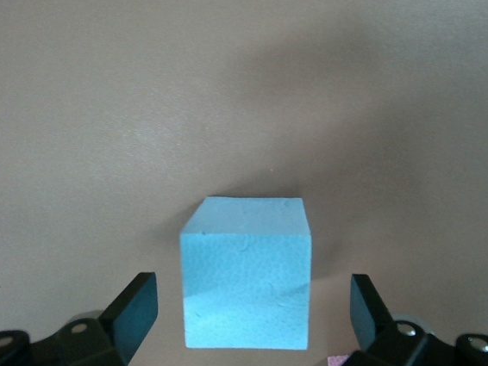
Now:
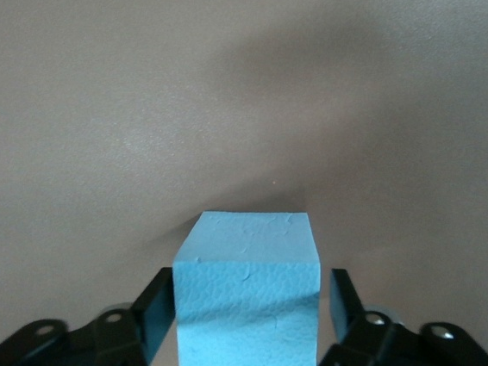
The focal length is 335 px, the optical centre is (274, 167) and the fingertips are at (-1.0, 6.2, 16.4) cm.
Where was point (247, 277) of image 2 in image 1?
[246, 248]
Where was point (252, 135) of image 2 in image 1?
[251, 126]
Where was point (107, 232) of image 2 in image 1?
[118, 216]
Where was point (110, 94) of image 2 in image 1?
[123, 89]
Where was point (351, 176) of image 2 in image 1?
[342, 165]
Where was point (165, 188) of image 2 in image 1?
[172, 175]
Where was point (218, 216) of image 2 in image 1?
[220, 200]
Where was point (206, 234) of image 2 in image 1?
[209, 213]
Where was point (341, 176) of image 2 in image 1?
[333, 165]
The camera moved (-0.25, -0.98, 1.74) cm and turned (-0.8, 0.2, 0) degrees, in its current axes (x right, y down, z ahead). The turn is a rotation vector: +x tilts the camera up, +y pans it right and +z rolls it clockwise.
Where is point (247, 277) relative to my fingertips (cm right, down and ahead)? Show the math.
Match in image 1: (246, 248)
Lens distortion: small
Without the rotation = (246, 248) rotated by (0.8, -0.2, 0) degrees = (245, 243)
Parallax in y = 243 - 277 = -34 px
Pixels from centre = 243 - 167 = 76 px
Depth = (focal length · move down - pixels from centre · move ahead) / parallax = (335 · (-0.98) - 76 · 1.74) / (-34) = (-328.3 - 132.24) / (-34) = -460.54 / (-34) = 13.5 cm
Right of the camera = (x - centre x) · depth / focal length = (247 - 274) · 13.5 / 335 = -1.1 cm
Down from the camera = (y - centre y) · depth / focal length = (277 - 167) · 13.5 / 335 = 4.4 cm
Offset = (right, down, depth) - fingertips = (-1.1, 4.4, 13.5) - (-1.0, 6.2, 16.4) = (-0.1, -1.8, -2.9) cm
Would closing now pinch that exact spot? no
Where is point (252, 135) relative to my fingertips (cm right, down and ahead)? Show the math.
Match in image 1: (251, 126)
Lens distortion: small
Without the rotation = (251, 126) rotated by (0.8, -0.2, 0) degrees = (250, 121)
Parallax in y = 121 - 135 = -14 px
Pixels from centre = 121 - 167 = -46 px
Depth = (focal length · move down - pixels from centre · move ahead) / parallax = (335 · (-0.98) - (-46) · 1.74) / (-14) = (-328.3 - (-80.04)) / (-14) = -248.26 / (-14) = 17.7 cm
Right of the camera = (x - centre x) · depth / focal length = (252 - 274) · 17.7 / 335 = -1.2 cm
Down from the camera = (y - centre y) · depth / focal length = (135 - 167) · 17.7 / 335 = -1.7 cm
Offset = (right, down, depth) - fingertips = (-1.2, -1.7, 17.7) - (-1.0, 6.2, 16.4) = (-0.2, -7.9, 1.3) cm
Would closing now pinch that exact spot? no
